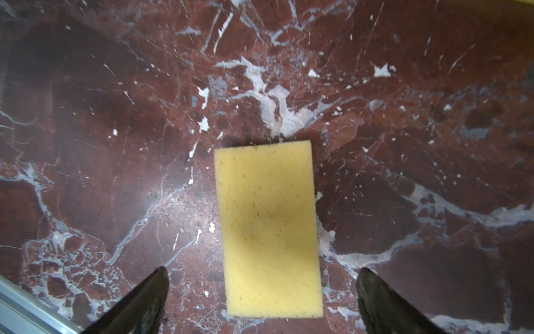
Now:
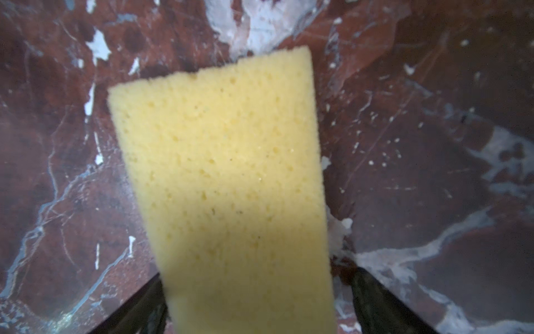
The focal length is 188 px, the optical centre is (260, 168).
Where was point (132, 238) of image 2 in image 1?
[200, 231]
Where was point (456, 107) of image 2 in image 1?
[392, 171]
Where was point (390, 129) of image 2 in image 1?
[356, 179]
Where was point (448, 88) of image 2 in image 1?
[387, 161]
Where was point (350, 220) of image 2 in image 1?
[334, 232]
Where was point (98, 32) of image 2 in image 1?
[204, 117]
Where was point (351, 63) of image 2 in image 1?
[334, 143]
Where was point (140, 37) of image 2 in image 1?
[226, 122]
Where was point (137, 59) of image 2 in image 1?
[222, 132]
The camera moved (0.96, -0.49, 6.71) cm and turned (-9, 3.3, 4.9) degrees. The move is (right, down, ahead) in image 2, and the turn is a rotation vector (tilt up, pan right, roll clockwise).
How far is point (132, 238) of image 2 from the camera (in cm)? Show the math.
Match in image 1: (200, 231)
Lens distortion: small
Without the rotation = (200, 231) rotated by (9, -3.3, -4.9) degrees = (195, 206)
Disparity in x = 195 - 132 = 63 px
Pixels from centre = 195 - 260 = -65 px
Depth = (focal length · move right - pixels from centre · move ahead) / disparity = (188 · 0.96 - (-65) · 6.71) / 63 = (180.48 - (-436.15)) / 63 = 616.63 / 63 = 9.8 cm
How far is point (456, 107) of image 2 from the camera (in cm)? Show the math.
Match in image 1: (392, 171)
Lens distortion: small
Without the rotation = (392, 171) rotated by (9, -3.3, -4.9) degrees = (377, 131)
Disparity in x = 377 - 456 = -79 px
Pixels from centre = 377 - 260 = 117 px
Depth = (focal length · move right - pixels from centre · move ahead) / disparity = (188 · 0.96 - 117 · 6.71) / (-79) = (180.48 - 785.07) / (-79) = -604.59 / (-79) = 7.7 cm
